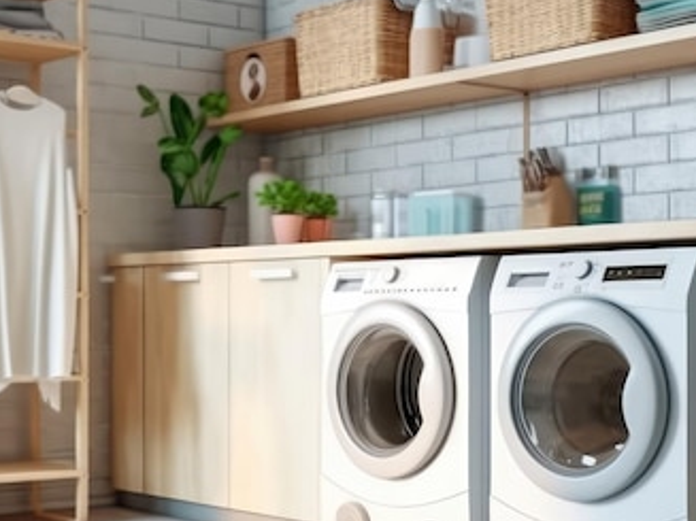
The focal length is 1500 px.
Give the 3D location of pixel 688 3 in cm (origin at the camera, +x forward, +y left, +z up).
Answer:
(389, -89, 67)

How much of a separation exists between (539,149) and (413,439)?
1.09 meters

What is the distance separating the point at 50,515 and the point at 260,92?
1.69m

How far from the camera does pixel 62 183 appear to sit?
15.7 feet

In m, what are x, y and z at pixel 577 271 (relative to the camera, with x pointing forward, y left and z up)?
(3.55, -0.55, -0.03)

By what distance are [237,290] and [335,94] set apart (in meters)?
0.79

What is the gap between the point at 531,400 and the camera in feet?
12.0

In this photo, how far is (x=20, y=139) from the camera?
15.5 ft

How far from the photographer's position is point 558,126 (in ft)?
15.2

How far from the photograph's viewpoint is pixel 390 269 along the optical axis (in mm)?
4089

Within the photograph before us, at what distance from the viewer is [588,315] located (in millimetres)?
3430

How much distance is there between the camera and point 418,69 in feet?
15.6

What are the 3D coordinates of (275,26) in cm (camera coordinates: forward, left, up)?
(588, 28, 91)

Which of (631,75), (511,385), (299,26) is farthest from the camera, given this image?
(299,26)

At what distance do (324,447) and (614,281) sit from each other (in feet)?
3.88

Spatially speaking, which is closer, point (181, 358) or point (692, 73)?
point (692, 73)

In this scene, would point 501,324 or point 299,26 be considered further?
point 299,26

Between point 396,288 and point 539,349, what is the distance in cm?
56

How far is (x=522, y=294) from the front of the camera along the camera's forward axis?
3.68 meters

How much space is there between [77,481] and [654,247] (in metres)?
2.29

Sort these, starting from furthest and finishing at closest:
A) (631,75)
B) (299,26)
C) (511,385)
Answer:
(299,26), (631,75), (511,385)

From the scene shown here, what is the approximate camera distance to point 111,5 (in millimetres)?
5533

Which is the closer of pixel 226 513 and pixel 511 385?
pixel 511 385
